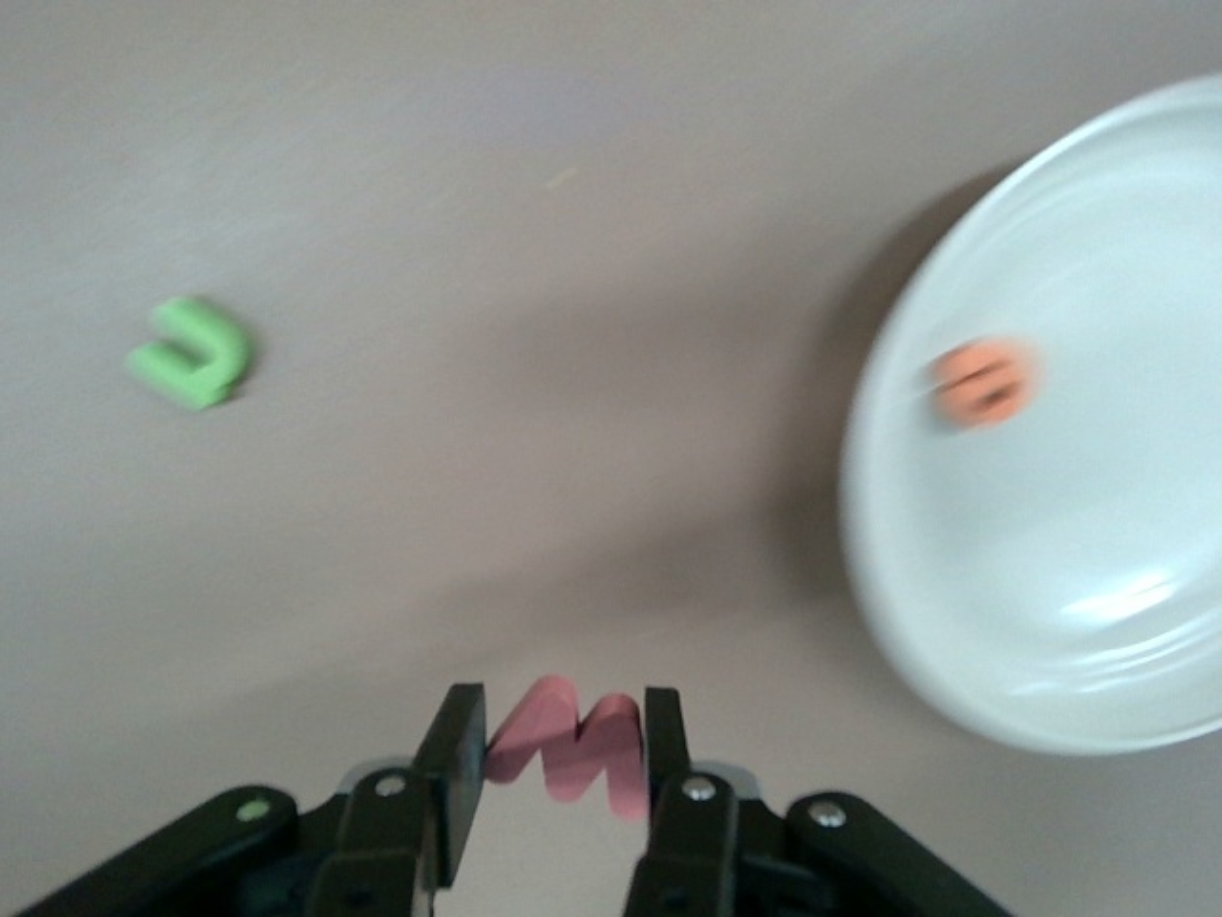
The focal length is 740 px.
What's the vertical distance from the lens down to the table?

Roughly 218 mm

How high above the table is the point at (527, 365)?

Roughly 0 mm

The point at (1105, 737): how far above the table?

Roughly 21 mm

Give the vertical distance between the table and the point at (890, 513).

Roughly 16 mm

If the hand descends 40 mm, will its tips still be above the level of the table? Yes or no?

Yes

